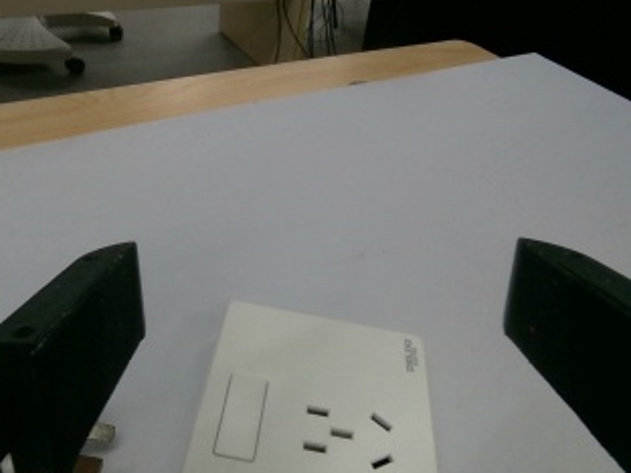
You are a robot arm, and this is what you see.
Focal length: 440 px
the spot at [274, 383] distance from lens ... 163 mm
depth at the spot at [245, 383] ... 160 mm
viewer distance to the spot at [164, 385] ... 179 mm
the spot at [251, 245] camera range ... 245 mm
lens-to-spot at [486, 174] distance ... 341 mm
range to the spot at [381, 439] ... 157 mm
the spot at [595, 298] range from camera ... 79 mm
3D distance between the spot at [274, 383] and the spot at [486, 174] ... 250 mm
